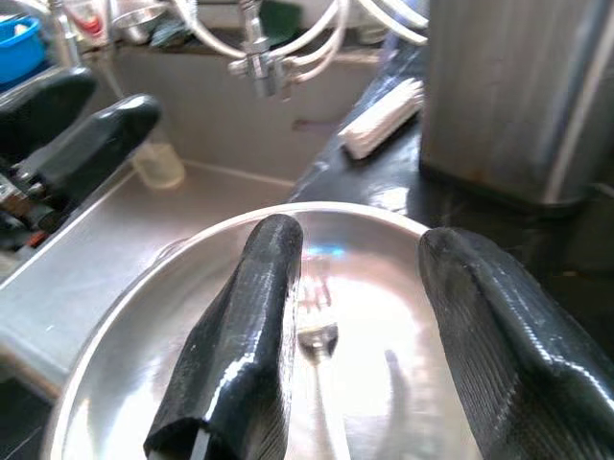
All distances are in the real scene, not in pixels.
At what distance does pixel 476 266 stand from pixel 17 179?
0.197 metres

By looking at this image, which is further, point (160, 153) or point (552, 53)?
point (160, 153)

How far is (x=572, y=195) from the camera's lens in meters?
0.221

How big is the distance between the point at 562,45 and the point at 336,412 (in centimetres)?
19.3

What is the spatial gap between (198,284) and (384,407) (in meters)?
0.112

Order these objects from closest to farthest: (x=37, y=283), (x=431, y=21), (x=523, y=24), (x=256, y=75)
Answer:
1. (x=523, y=24)
2. (x=431, y=21)
3. (x=256, y=75)
4. (x=37, y=283)

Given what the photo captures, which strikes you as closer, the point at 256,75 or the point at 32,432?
the point at 32,432

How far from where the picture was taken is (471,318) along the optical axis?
0.070m

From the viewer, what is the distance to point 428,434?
15.3 centimetres

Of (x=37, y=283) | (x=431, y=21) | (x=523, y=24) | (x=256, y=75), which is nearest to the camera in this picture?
(x=523, y=24)

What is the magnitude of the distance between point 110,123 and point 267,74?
211 mm

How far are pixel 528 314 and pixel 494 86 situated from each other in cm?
17.8

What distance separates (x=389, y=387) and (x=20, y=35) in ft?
2.253

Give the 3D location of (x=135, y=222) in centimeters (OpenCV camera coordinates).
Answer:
(-30.3, -0.1, 66.4)

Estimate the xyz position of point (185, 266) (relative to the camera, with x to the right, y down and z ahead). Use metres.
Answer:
(-0.066, 0.023, 0.203)

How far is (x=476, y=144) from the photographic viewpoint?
23.0 cm

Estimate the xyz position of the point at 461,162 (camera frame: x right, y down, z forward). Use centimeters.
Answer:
(9.8, -3.9, 24.5)

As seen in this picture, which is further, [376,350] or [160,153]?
[160,153]

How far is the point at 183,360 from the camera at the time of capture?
0.059 m

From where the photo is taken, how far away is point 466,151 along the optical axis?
23.8 cm

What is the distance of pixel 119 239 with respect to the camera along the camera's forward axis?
0.640 m

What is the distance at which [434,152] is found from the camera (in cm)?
26.0

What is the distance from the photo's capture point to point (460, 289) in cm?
7.4
